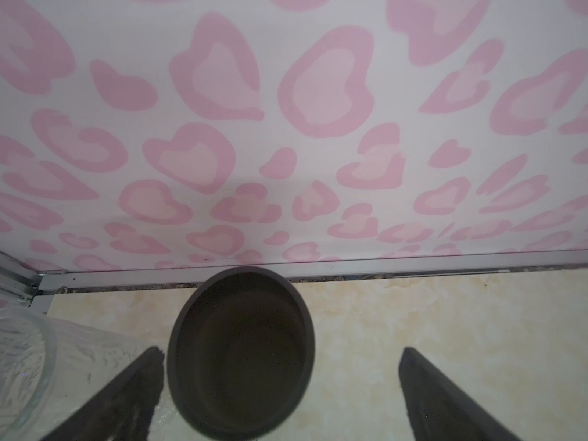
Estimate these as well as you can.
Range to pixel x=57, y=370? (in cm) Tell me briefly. Roughly 11.7 cm from the viewpoint.
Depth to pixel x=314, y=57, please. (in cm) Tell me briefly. 15.4 cm or so.
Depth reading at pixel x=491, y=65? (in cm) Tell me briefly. Somewhere near 17.2 cm.
